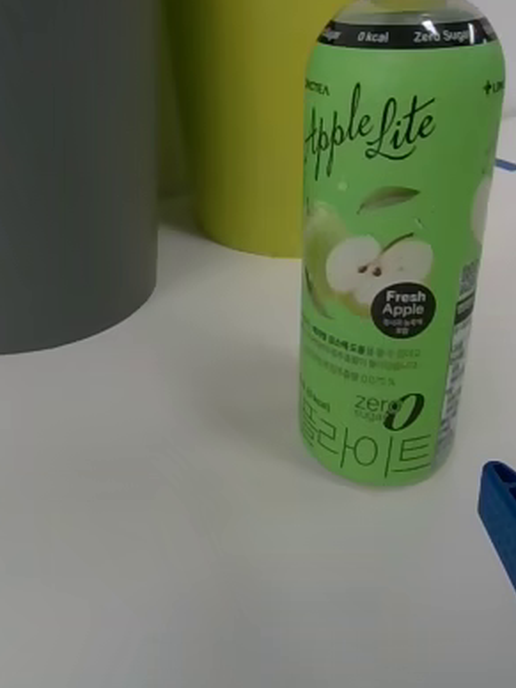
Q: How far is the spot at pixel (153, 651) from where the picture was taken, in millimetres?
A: 216
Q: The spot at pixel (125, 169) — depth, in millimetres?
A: 351
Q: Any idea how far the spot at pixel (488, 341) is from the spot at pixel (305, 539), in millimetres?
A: 168
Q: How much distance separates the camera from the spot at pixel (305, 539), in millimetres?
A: 253
